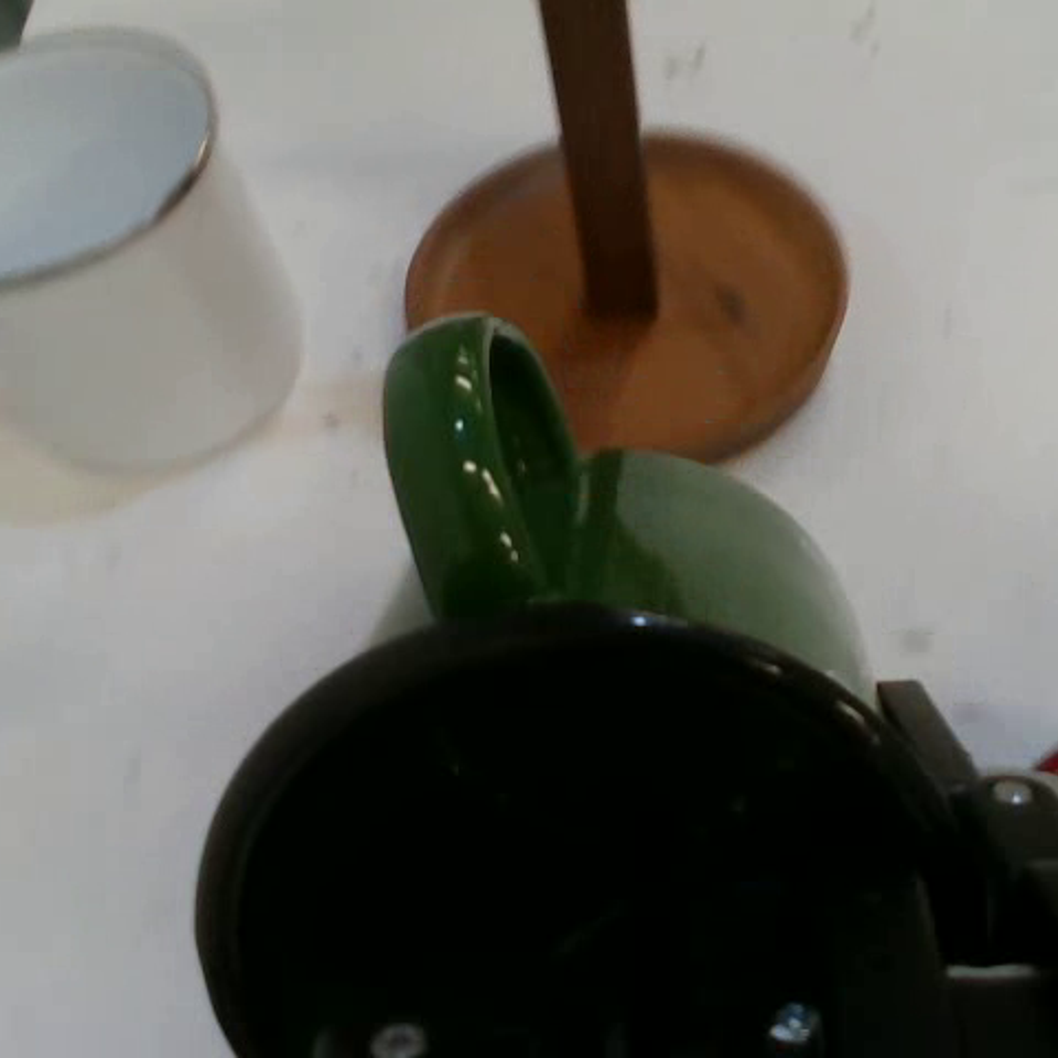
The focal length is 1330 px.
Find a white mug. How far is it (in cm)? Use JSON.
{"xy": [109, 274], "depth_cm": 35.5}
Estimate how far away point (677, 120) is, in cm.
51.1
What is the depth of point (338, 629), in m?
0.400
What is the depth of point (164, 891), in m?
0.360
